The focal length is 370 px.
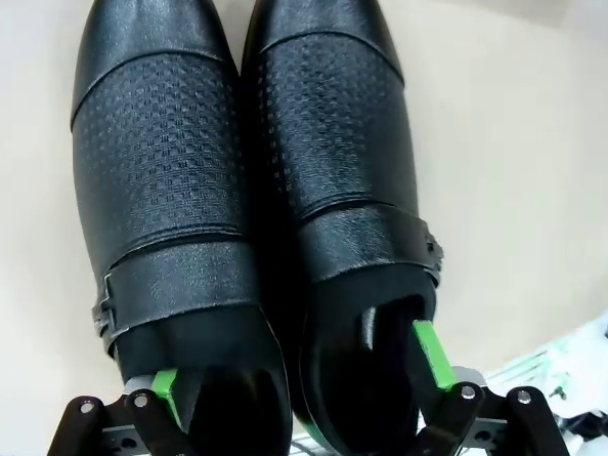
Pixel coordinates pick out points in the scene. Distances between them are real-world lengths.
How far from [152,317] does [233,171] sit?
0.193 ft

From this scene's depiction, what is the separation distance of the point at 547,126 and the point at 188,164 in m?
0.273

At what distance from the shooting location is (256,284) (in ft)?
0.402

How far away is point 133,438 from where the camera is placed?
0.279 ft

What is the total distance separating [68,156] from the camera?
169 mm

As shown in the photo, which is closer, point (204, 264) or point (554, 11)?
point (204, 264)

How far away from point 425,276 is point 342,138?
6.2cm

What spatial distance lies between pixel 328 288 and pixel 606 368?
2.239 feet

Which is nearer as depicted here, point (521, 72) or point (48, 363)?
point (48, 363)

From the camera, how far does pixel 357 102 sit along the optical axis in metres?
0.148

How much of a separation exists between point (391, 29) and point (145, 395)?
218 mm

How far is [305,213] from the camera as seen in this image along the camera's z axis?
0.134 m

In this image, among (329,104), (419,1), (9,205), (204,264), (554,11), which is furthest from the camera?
(554,11)

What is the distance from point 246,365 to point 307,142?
0.084 m

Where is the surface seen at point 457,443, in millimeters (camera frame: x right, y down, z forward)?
(37, 52, 74)

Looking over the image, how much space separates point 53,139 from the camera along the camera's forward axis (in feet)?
0.538

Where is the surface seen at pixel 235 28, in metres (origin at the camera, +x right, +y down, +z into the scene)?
(-0.036, -0.105, 0.175)

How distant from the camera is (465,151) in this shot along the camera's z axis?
0.760 feet

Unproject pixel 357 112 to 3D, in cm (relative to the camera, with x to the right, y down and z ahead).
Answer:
(2.2, -4.8, 14.7)

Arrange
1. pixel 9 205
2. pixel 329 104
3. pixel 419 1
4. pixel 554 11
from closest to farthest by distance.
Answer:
pixel 329 104 → pixel 9 205 → pixel 419 1 → pixel 554 11

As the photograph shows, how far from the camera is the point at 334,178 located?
0.136 meters

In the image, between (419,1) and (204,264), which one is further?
(419,1)

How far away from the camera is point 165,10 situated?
0.428ft
